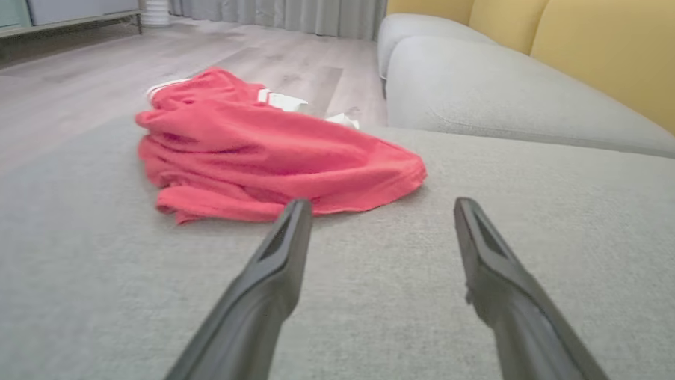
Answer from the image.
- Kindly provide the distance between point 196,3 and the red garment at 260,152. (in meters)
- Approximately 3.94m.
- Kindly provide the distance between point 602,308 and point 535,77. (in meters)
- Approximately 0.85m.
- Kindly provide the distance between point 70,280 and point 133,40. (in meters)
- Approximately 2.78m.
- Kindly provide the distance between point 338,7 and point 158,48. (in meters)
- Approximately 1.75m.
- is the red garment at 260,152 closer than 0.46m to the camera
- Yes.
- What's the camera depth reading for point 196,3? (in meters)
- Approximately 3.55m.
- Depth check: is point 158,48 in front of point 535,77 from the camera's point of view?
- No.
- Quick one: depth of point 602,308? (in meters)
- Approximately 0.21m.
